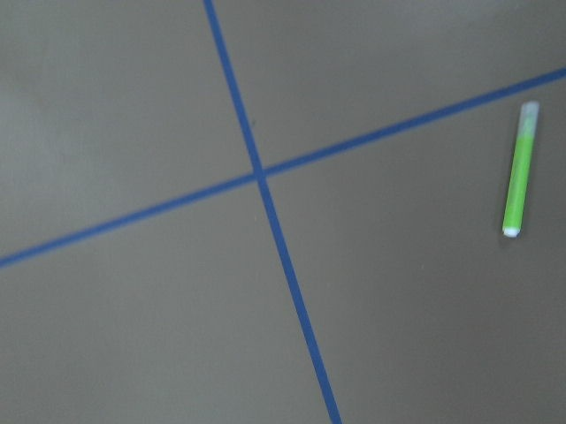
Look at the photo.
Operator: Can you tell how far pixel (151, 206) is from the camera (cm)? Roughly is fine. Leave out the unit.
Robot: 45
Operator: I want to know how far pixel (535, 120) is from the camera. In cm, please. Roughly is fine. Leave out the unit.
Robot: 41
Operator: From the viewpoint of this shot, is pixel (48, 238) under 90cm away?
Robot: yes
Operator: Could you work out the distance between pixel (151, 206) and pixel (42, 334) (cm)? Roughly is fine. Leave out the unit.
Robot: 18
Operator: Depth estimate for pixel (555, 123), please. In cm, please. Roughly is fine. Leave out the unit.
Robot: 42
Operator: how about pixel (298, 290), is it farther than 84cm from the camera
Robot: no
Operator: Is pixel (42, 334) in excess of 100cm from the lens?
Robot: no
